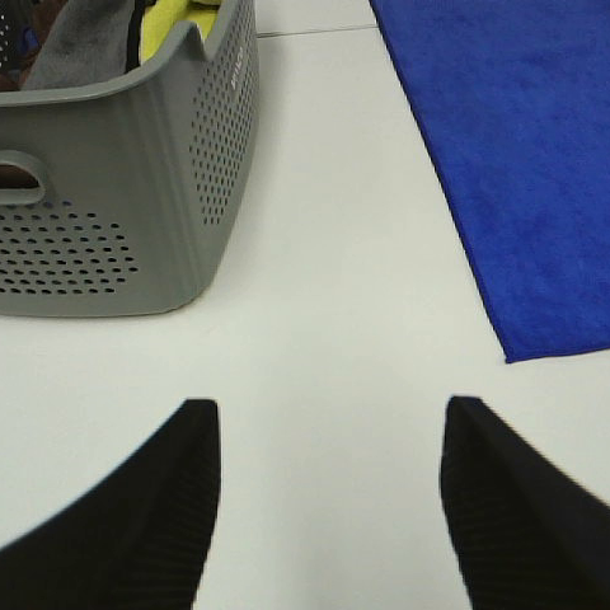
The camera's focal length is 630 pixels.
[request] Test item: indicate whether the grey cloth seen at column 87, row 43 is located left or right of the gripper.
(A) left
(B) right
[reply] A
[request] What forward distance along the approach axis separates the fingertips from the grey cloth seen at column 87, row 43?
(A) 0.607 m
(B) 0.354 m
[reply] B
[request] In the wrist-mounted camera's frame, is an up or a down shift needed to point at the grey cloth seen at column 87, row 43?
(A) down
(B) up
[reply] B
